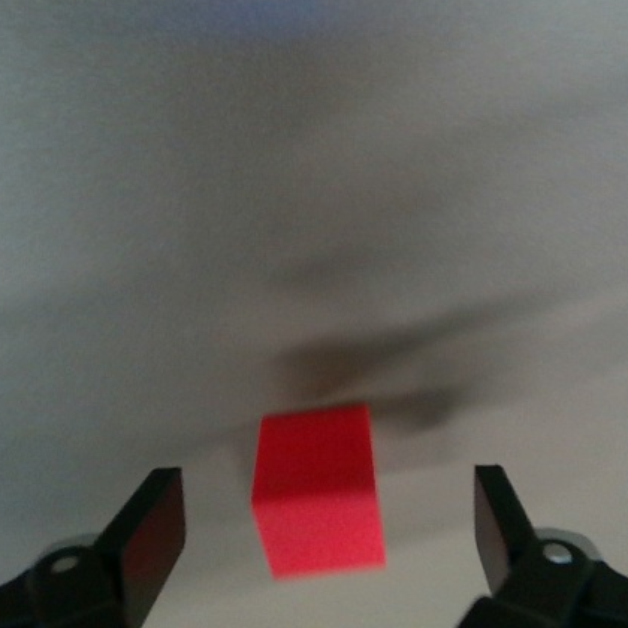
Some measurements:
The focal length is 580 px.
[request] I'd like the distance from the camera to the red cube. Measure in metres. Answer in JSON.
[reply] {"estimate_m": 0.159}
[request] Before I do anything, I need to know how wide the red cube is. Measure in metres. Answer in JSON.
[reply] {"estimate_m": 0.035}
